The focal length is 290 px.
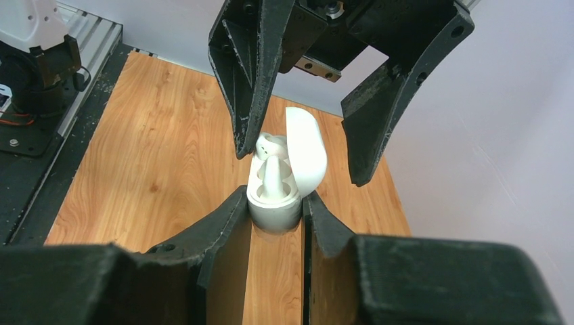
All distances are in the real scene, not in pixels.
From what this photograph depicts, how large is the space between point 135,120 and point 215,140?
0.157 m

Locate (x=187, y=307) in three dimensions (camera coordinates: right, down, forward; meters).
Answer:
(-0.020, 0.031, 0.061)

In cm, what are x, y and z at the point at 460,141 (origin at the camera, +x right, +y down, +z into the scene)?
(39.3, -4.2, 64.2)

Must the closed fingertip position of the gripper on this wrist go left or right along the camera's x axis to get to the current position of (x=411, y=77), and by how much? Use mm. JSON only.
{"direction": "right", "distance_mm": 87}

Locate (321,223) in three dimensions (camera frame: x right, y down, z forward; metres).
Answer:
(0.012, 0.020, 0.093)

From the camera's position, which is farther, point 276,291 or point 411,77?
point 276,291

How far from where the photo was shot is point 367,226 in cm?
65.7

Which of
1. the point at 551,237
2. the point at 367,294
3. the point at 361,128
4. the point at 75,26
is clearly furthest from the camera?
the point at 75,26

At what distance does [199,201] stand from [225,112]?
24.4 centimetres

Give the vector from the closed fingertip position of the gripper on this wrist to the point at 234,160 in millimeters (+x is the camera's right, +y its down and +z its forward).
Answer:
(-96, -18, 452)

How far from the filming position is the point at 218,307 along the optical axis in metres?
0.080

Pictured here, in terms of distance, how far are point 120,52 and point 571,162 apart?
0.885 m

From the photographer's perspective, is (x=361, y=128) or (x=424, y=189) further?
(x=424, y=189)

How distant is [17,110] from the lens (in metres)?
0.447

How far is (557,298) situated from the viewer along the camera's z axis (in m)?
0.443

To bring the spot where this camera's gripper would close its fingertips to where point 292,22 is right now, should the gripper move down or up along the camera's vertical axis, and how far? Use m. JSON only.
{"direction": "up", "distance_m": 0.102}

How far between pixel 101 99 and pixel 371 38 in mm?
545

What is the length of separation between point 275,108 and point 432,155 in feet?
1.337

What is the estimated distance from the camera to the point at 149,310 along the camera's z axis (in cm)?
4.8

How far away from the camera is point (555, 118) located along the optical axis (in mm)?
493

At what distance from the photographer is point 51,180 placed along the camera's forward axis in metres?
0.430

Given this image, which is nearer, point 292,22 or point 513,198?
point 292,22

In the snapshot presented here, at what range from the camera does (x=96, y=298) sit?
36 millimetres

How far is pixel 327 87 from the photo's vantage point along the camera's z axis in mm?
869

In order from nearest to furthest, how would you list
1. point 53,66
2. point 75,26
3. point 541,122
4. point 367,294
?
point 367,294
point 53,66
point 541,122
point 75,26

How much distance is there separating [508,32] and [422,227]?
17.85 inches

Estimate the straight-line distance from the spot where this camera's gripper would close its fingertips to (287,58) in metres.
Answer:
0.102
